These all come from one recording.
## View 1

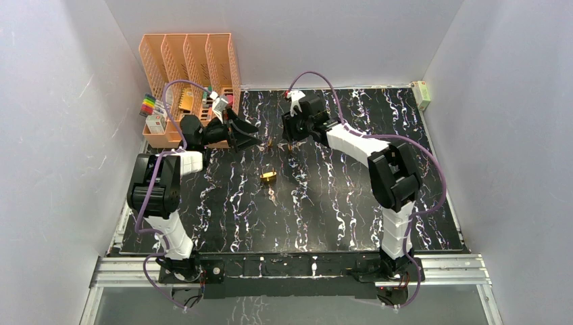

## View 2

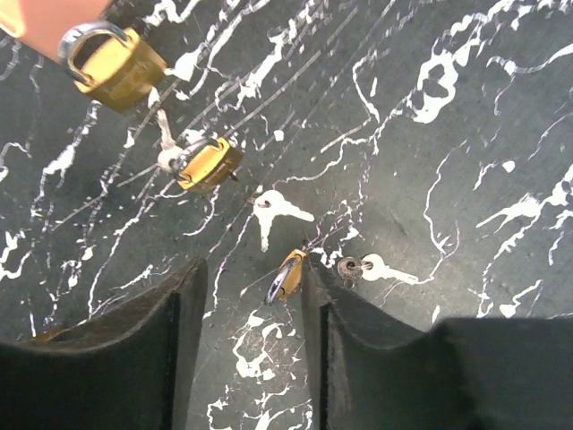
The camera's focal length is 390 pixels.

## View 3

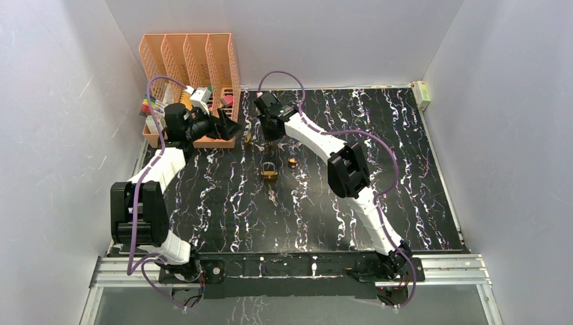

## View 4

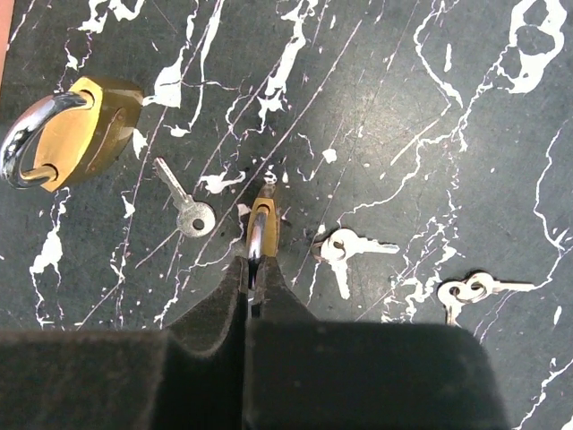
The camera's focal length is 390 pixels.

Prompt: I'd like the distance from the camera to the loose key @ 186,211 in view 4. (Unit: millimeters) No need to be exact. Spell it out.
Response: One hundred ninety millimetres

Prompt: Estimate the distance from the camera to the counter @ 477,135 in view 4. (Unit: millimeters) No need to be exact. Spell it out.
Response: One hundred seventy-seven millimetres

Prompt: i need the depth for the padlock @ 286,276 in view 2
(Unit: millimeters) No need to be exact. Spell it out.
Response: Two hundred thirty-two millimetres

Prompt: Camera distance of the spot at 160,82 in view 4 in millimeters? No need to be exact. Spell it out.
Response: One hundred seventy-five millimetres

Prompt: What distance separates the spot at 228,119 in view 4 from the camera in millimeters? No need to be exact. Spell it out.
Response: One hundred seventy-nine millimetres

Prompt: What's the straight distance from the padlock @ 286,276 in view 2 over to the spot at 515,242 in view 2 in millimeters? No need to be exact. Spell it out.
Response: One hundred thirty-three millimetres

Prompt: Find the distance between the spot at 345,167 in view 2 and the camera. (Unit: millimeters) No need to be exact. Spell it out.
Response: Two hundred forty millimetres

